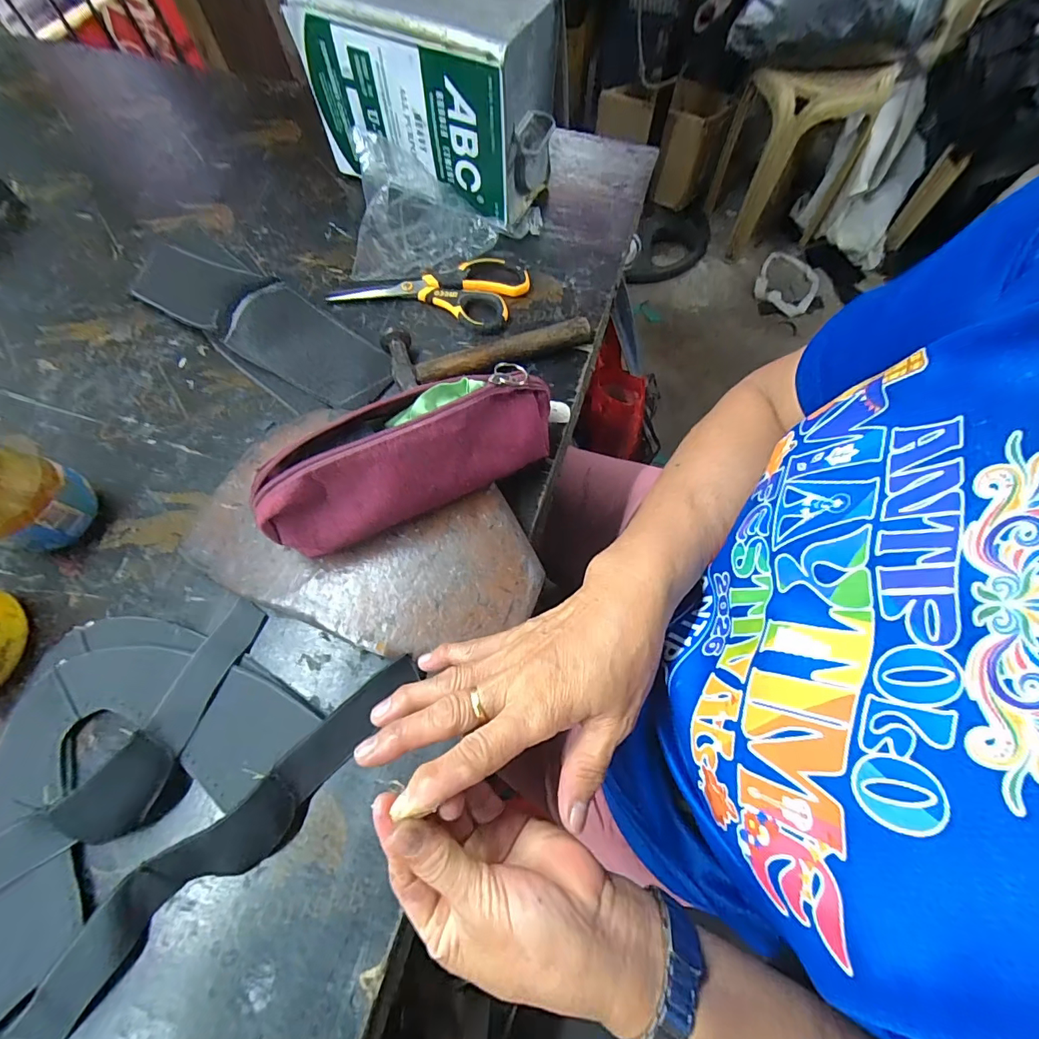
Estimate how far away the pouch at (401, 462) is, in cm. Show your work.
Opposite edges: (256, 520), (549, 393)
True span across the view ≈ 23.9 cm
Apparent span = sqrt((549 - 256)^2 + (520 - 393)^2) = 319 px
Focal length ≈ 460 px
Distance from the camera = focal length * true span / apparent span = 460 * 23.9 / 319 = 34.5 cm
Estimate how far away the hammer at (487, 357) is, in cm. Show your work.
Opposite edges: (390, 364), (590, 323)
True span across the view ≈ 19.3 cm
Apparent span = sqrt((590 - 390)^2 + (364 - 323)^2) = 204 px
Distance from the camera = focal length * true span / apparent span = 460 * 19.3 / 204 = 43.5 cm
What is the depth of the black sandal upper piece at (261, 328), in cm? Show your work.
Opposite edges: (150, 249), (370, 401)
True span across the view ≈ 26.7 cm
Apparent span = sqrt((370 - 150)^2 + (401 - 249)^2) = 267 px
Distance from the camera = focal length * true span / apparent span = 460 * 26.7 / 267 = 46.0 cm
